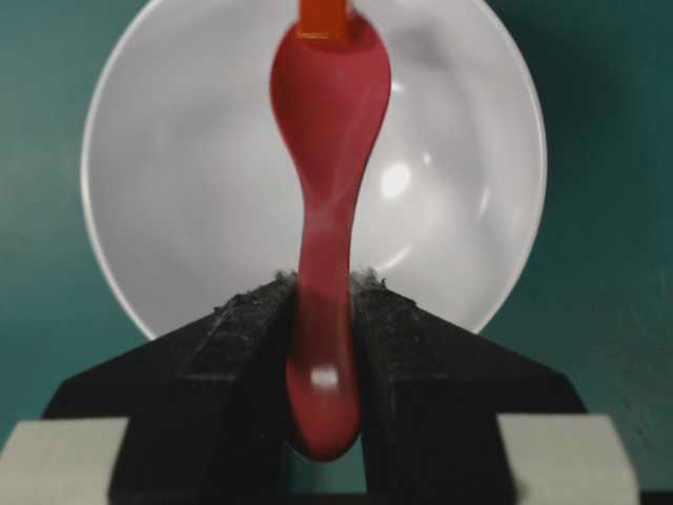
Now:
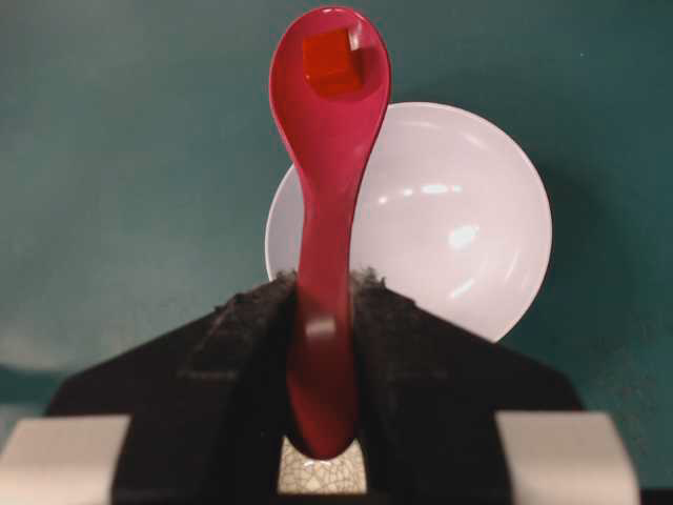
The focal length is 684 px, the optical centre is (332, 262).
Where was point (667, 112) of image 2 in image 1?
out of view
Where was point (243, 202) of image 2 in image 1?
[80, 75]
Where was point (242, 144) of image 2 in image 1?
out of view
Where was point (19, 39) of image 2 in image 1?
out of view
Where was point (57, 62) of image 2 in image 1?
out of view
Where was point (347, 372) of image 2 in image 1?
moved
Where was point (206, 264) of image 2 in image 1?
[37, 174]
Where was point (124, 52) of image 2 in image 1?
out of view
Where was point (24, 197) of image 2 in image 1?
out of view
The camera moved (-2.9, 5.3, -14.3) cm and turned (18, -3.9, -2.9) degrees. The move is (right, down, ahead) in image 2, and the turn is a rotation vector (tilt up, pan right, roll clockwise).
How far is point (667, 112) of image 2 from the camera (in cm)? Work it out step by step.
Match in image 1: out of view, so can't triangulate
Depth ≈ 41.9 cm
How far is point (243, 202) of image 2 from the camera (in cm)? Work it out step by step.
Match in image 1: (80, 75)
Lens distortion: small
Without the rotation = (80, 75) rotated by (-18, 3.9, 2.9) degrees = (144, 285)
Shift in x = 144 - 243 = -99 px
Pixels from centre = 144 - 332 = -188 px
Depth = (focal length × move right - pixels from centre × move ahead) / shift = (684 × (-2.9) - (-188) × (-14.3)) / (-99) = (-1983.6 - 2688.4) / (-99) = -4672 / (-99) = 47.2 cm
